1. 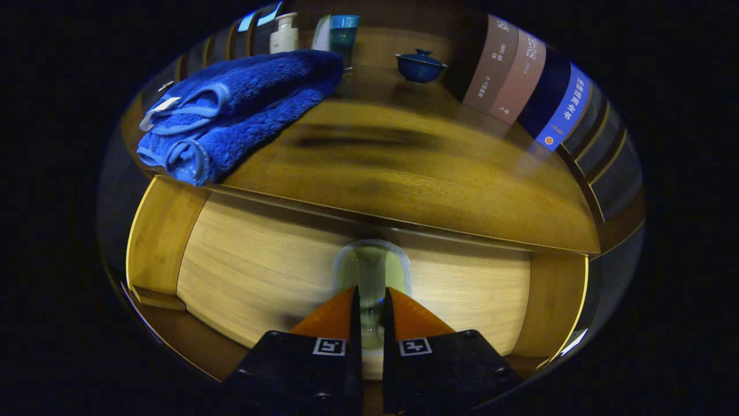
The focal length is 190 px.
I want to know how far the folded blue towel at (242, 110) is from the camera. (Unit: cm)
6.9 cm
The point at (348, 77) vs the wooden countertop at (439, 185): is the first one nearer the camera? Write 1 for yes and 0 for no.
0
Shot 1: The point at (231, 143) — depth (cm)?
7.0 cm
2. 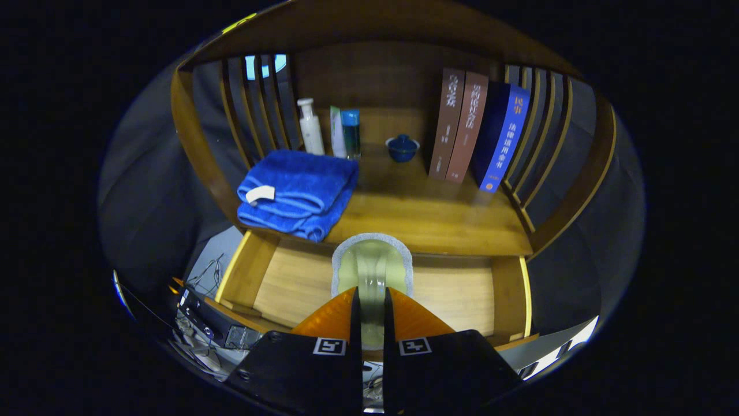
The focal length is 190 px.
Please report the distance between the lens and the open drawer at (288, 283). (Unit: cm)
32.0 cm
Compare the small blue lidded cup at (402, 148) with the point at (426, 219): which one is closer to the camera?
The point at (426, 219)
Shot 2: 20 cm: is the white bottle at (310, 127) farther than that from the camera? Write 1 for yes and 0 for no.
1
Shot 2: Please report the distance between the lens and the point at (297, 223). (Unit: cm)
25.1 cm
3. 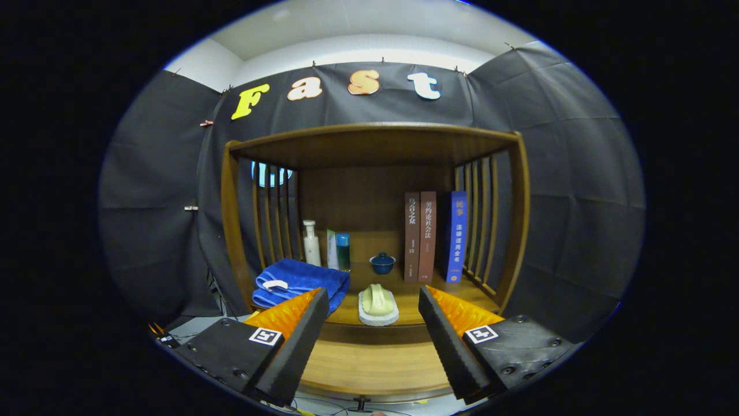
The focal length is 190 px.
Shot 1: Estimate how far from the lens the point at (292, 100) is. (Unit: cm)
9.9 cm
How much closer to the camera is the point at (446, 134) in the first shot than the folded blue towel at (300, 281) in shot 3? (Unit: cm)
22.9 cm
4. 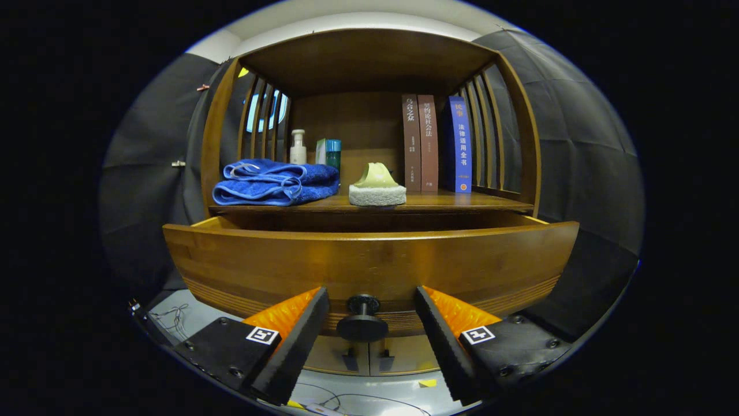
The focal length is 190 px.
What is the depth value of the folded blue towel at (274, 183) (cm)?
21.7 cm
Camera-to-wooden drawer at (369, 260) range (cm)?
13.4 cm
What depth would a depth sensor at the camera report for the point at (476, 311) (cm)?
8.8 cm
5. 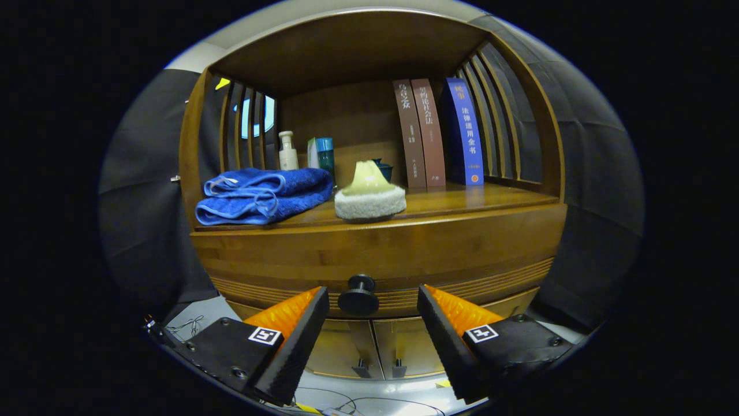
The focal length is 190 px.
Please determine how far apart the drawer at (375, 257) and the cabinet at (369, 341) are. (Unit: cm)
16.3 cm
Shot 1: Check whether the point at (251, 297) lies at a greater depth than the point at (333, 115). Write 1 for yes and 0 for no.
1
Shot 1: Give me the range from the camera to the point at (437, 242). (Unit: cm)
19.3 cm
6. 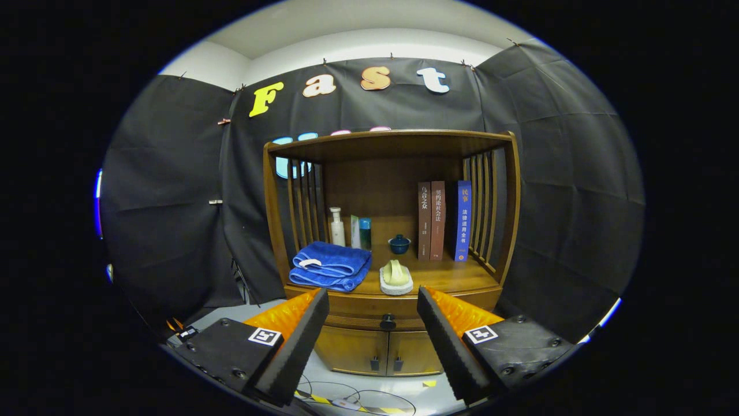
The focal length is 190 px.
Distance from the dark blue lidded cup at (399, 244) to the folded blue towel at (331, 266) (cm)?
25.3 cm
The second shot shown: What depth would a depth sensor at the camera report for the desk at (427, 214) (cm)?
29.9 cm
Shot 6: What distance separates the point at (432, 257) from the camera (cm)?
53.4 cm
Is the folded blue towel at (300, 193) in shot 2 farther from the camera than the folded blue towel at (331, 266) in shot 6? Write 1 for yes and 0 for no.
0
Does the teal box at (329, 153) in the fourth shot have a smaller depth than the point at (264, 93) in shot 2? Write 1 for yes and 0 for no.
0
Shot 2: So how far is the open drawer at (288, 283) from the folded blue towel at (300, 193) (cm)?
20.8 cm
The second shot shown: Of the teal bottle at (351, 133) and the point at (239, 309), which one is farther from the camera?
The teal bottle at (351, 133)
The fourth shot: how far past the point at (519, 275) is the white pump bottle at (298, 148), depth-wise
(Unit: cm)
27.1 cm
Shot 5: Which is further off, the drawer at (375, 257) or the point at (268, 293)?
The point at (268, 293)
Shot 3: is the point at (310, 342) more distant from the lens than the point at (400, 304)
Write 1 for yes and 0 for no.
0
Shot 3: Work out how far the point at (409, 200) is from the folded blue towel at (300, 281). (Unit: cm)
31.9 cm
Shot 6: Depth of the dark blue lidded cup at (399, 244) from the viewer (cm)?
59.5 cm
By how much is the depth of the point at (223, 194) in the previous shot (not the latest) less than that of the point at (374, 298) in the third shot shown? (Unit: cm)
11.3 cm
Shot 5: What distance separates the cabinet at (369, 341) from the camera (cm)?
20.9 cm
